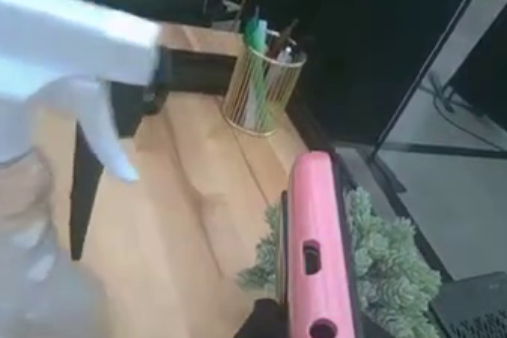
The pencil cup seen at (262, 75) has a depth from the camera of 23 in.
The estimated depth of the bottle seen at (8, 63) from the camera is 6 in.
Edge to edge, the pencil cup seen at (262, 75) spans 3 in.
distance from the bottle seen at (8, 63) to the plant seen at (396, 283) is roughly 10 in
